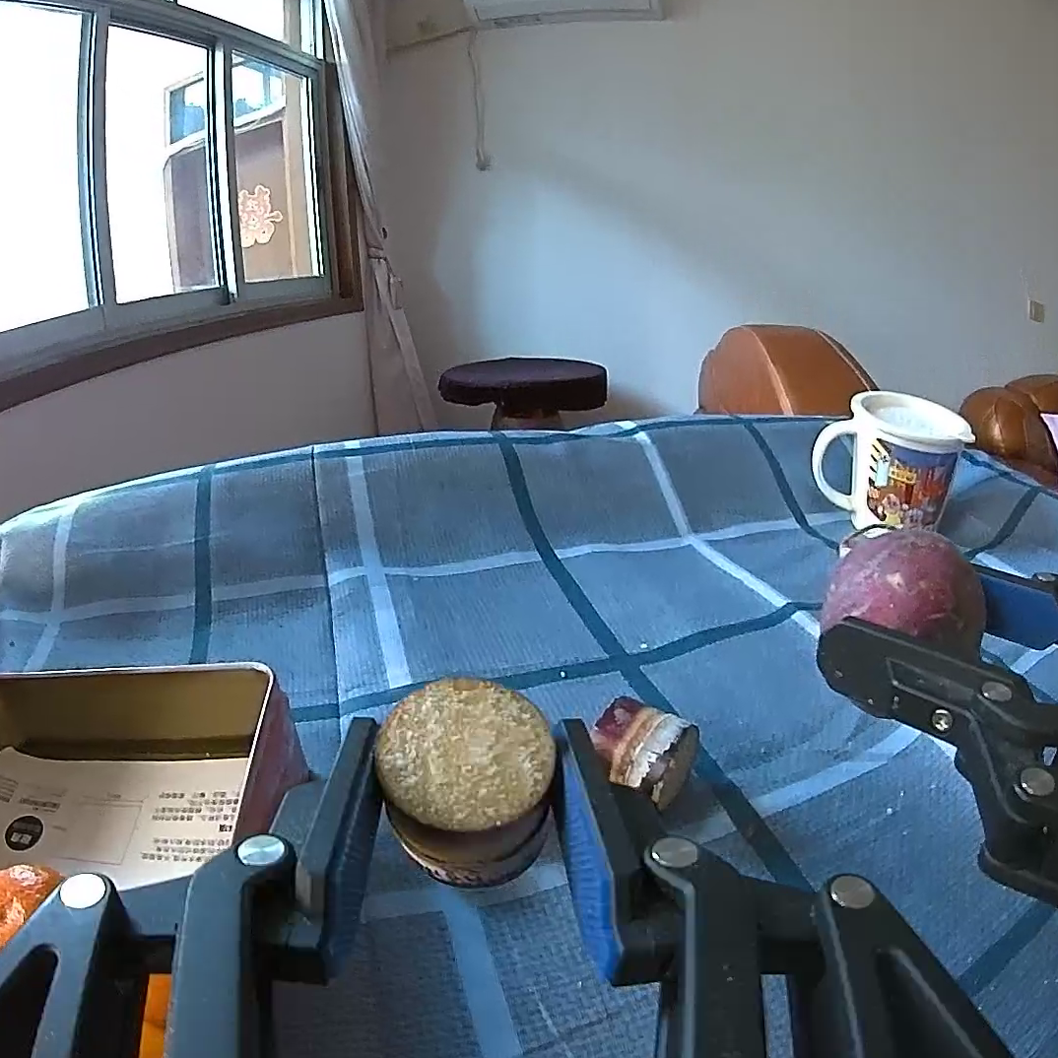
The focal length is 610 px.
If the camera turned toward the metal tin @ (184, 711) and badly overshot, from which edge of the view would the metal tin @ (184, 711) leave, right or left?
Right
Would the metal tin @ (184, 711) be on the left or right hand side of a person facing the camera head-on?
Right
